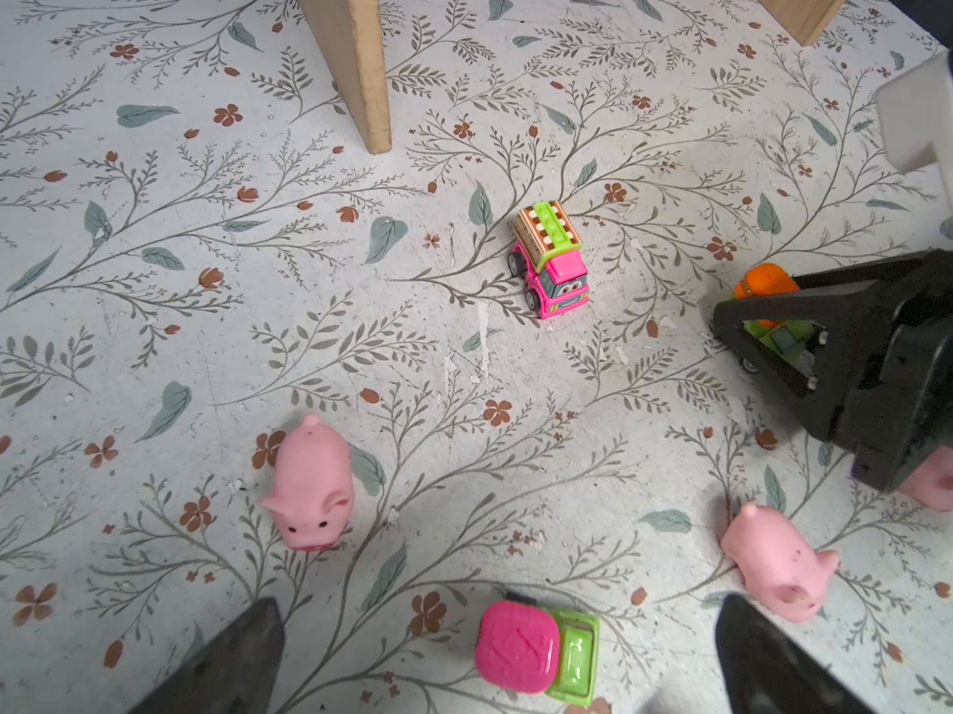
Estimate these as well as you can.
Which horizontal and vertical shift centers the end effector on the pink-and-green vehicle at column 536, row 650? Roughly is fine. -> 1 cm right, then 6 cm down
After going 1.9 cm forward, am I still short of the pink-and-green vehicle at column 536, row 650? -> Yes
